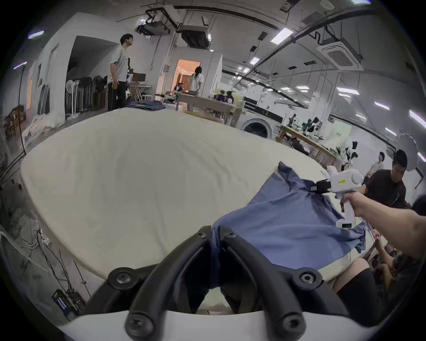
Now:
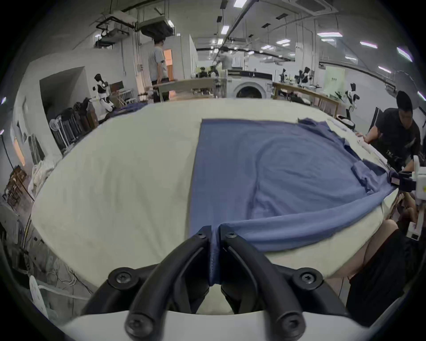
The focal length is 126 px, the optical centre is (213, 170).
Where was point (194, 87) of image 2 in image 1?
[209, 107]
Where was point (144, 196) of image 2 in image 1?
[151, 192]
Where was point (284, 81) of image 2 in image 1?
[291, 126]
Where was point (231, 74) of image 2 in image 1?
[247, 107]
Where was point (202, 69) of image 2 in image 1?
[222, 92]
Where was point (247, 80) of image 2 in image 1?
[259, 117]
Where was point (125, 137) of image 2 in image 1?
[139, 131]
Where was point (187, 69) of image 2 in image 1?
[207, 87]
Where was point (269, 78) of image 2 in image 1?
[279, 121]
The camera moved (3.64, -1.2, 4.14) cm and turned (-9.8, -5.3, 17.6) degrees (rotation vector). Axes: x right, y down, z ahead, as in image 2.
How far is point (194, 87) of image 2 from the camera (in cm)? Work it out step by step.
Same point in image 1: (209, 107)
Lens distortion: too large to triangulate
Depth by eye ≈ 138.1 cm
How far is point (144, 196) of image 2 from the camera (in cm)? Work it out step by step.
Same point in image 1: (151, 192)
Lens distortion: too large to triangulate
Depth by eye ≈ 20.1 cm
